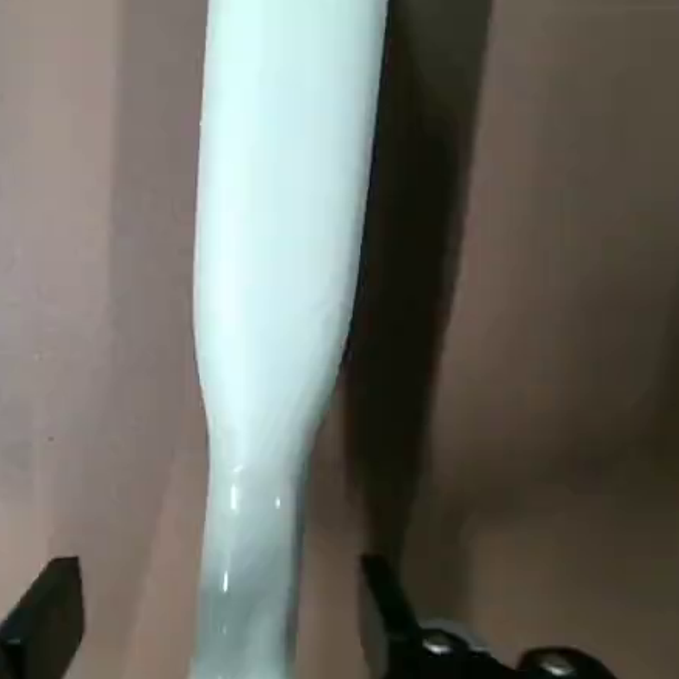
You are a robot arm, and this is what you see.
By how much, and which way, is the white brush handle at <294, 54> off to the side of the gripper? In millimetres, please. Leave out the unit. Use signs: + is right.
16
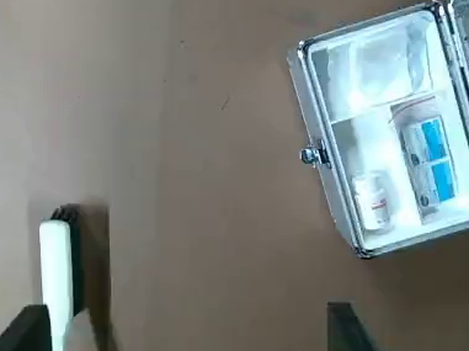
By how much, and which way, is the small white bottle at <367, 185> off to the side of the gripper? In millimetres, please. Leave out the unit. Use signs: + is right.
169
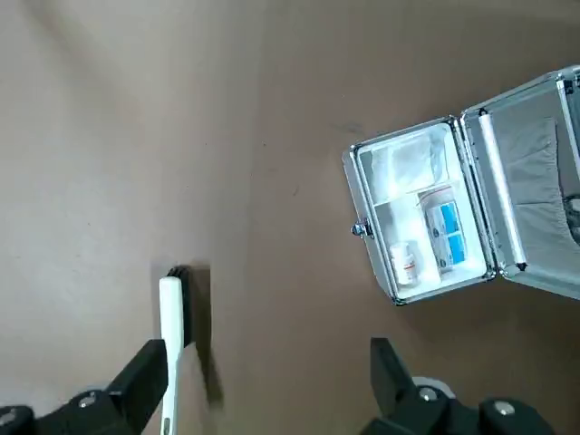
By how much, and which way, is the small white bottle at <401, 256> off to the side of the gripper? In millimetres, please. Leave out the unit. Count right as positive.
172
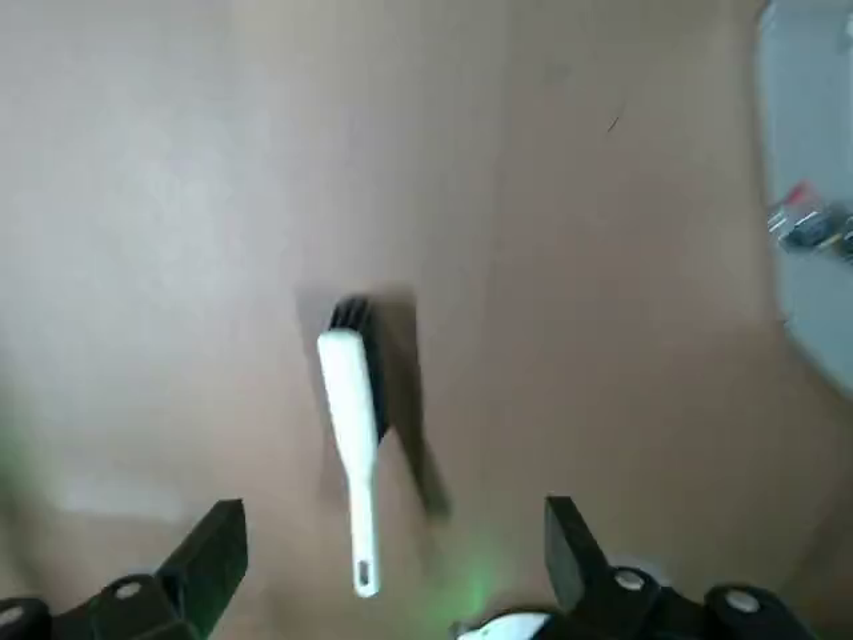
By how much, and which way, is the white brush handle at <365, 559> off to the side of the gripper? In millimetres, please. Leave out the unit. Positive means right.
-52
